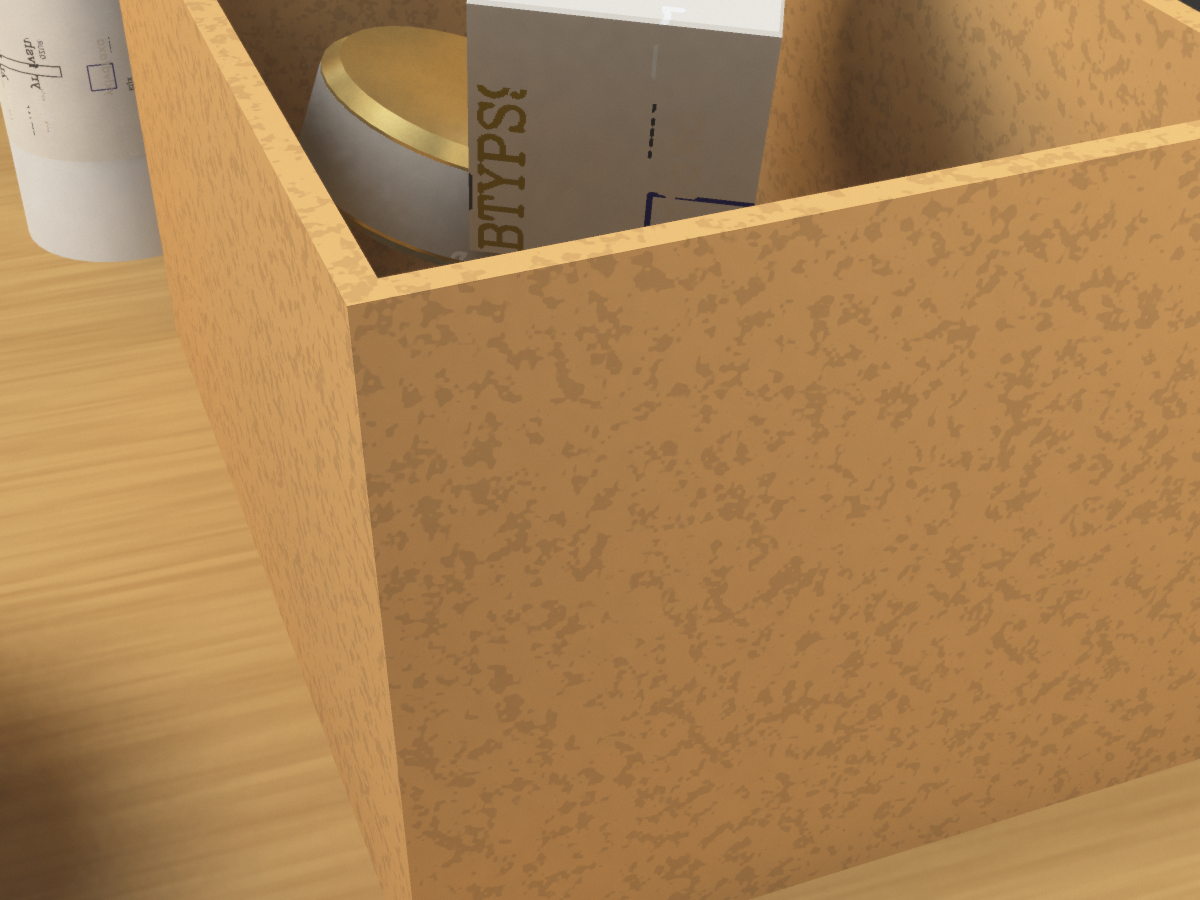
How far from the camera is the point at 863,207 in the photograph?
0.314 metres

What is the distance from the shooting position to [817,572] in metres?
0.358

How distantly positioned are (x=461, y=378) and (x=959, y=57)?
221 millimetres

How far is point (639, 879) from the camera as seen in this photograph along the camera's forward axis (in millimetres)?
388

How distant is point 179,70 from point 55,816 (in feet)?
0.595

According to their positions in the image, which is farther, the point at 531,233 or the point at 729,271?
the point at 531,233

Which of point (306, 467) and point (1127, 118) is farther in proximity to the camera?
point (1127, 118)

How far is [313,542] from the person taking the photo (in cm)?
39.1

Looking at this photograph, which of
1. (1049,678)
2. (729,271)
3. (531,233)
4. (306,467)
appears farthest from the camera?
(531,233)

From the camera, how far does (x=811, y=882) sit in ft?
1.342

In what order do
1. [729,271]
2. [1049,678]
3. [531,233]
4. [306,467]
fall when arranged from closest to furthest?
[729,271] < [306,467] < [1049,678] < [531,233]

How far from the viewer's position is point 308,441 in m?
0.364

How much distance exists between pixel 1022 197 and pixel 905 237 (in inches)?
0.93

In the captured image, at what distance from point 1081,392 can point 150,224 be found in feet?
1.308

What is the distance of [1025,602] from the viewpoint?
38.5 cm

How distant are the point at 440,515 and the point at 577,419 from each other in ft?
0.096

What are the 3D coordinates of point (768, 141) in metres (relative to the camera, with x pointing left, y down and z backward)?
(-0.055, -0.101, -0.593)

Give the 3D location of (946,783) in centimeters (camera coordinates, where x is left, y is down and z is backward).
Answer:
(-7.8, 7.5, -40.9)

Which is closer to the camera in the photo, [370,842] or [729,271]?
[729,271]

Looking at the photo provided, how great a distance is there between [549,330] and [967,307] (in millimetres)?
83

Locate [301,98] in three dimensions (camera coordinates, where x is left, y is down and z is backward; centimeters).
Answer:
(9.6, -11.3, -58.0)

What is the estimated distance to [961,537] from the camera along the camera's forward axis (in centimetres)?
36.7

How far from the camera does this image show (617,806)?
0.373m
